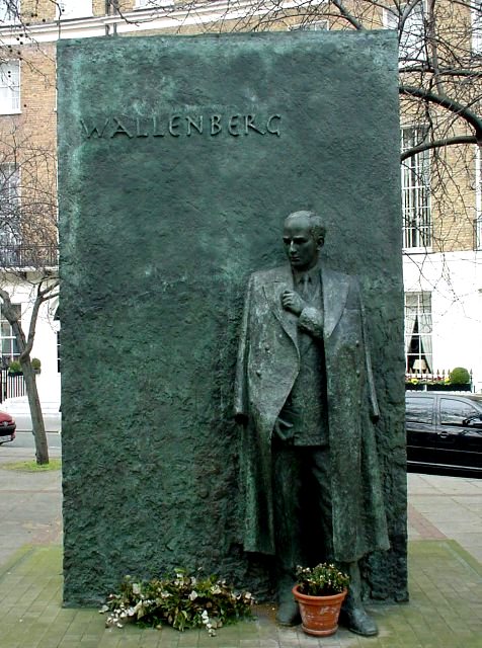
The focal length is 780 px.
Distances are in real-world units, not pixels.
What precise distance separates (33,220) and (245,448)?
38.8 ft

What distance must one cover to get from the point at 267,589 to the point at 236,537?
0.45 metres

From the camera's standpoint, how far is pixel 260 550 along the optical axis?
5.15 meters

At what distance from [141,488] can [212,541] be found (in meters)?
0.63

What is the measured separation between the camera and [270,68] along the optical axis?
5664 millimetres

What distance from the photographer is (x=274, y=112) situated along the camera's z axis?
18.6 ft

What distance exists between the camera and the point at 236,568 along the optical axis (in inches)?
219

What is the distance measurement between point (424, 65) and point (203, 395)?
6.02 metres

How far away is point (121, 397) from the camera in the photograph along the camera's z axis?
18.5 feet

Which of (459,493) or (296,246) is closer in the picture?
(296,246)

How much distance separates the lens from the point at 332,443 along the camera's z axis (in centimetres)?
496

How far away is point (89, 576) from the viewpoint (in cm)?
556

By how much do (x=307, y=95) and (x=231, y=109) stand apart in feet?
1.84

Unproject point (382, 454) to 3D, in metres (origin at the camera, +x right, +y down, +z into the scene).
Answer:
(1.01, 0.93, 5.59)

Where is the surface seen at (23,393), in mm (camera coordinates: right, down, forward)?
(-8030, 2564, 28859)

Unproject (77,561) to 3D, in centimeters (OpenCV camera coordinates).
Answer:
(-117, 169, 557)

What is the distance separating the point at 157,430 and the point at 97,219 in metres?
1.60

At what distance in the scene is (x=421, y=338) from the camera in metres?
24.9

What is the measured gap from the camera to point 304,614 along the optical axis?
16.1 ft

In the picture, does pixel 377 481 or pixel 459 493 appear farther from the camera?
pixel 459 493
